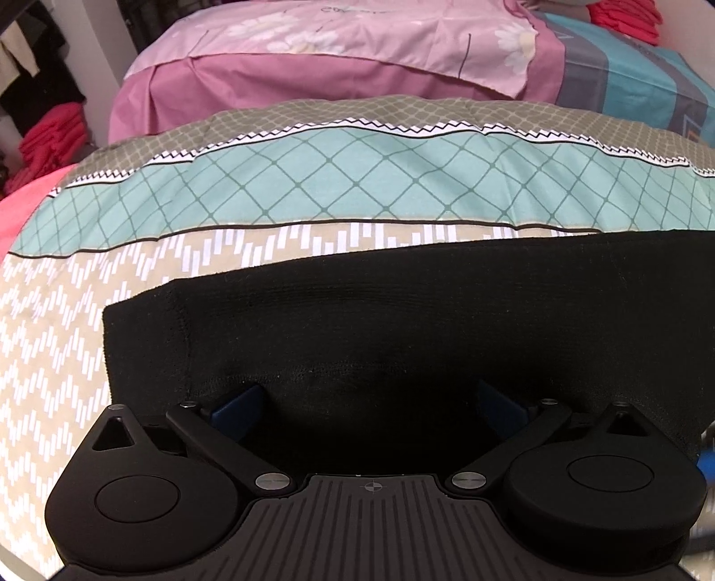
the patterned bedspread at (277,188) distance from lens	19cm
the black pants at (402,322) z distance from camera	15cm
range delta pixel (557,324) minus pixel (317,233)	-3cm
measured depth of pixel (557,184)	19cm
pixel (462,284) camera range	16cm
